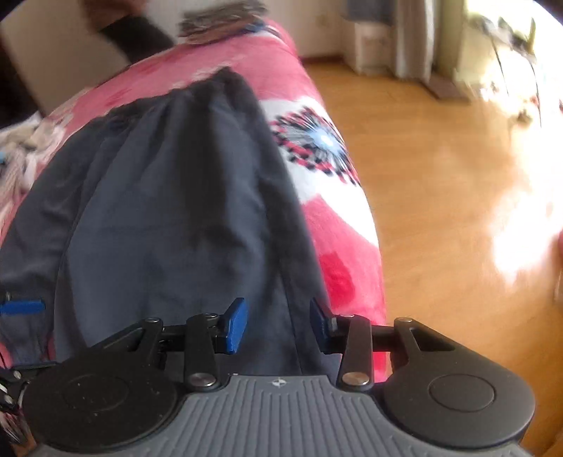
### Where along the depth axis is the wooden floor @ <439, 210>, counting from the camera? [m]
Approximately 0.753m.

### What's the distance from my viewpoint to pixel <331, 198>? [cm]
The depth is 24.1cm.

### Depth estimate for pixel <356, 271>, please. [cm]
21.2cm or so.

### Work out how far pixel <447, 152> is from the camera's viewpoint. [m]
Roughly 0.891m.

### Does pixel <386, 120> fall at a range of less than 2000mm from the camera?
yes

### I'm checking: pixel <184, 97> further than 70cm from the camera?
no

